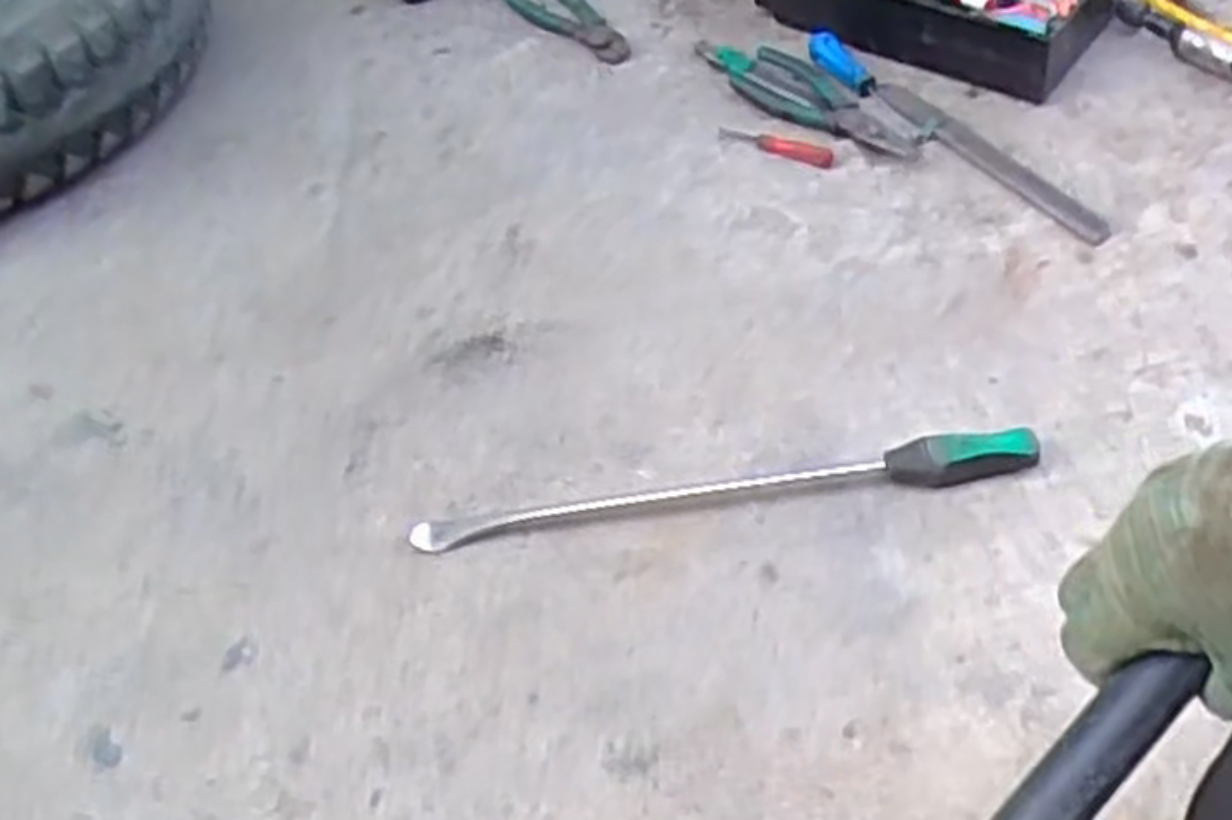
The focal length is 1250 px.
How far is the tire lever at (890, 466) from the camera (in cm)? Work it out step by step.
Opposite edges: (412, 528), (1039, 446)
Real size ≈ 38.6 cm
Size in the image = √((1039 - 412)² + (528 - 446)²) = 632 px
Distance from the camera = focal length · real size / size in the image = 1250 · 38.6 / 632 = 76.3 cm
